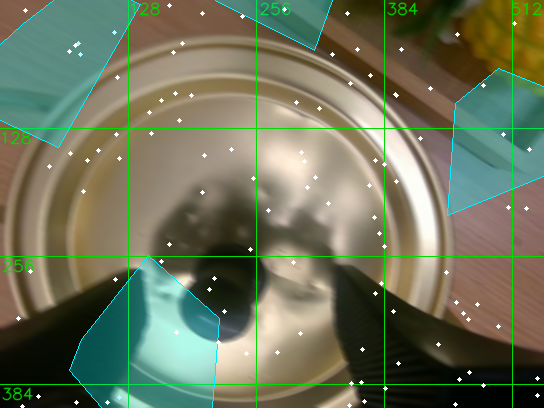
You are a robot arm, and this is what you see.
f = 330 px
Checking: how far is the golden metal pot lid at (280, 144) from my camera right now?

4.8 inches

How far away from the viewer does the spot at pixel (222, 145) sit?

4.9 inches

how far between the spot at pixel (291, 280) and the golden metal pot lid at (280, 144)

2.1 inches

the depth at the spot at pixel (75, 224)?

5.1 inches

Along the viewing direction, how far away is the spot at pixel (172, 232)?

5.2 inches

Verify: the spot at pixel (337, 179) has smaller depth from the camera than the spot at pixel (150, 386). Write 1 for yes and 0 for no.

1

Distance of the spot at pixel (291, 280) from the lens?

5.3 inches

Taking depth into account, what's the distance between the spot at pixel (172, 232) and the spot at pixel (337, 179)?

2.6 inches

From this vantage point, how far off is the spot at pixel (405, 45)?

6.7 inches

